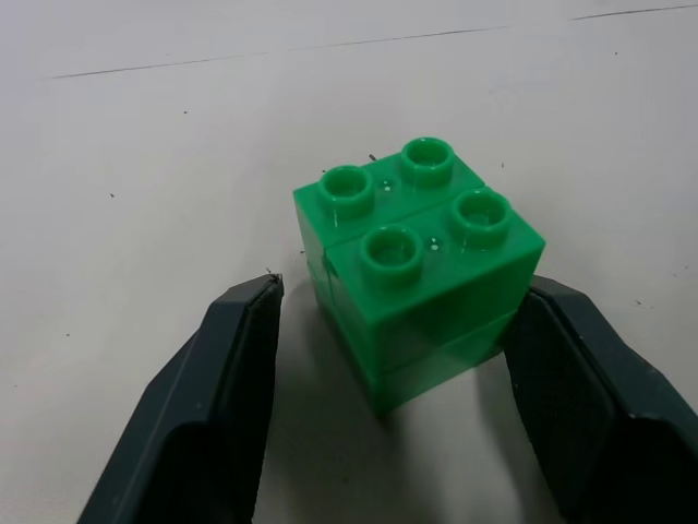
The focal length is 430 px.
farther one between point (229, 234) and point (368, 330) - Point (229, 234).
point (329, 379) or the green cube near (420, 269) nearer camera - The green cube near (420, 269).
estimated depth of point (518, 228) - 0.074 m.
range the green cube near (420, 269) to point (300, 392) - 0.040 m.
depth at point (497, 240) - 0.070 m.
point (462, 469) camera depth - 0.082 m.
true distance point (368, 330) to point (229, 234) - 0.063 m.
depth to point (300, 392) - 0.090 m.
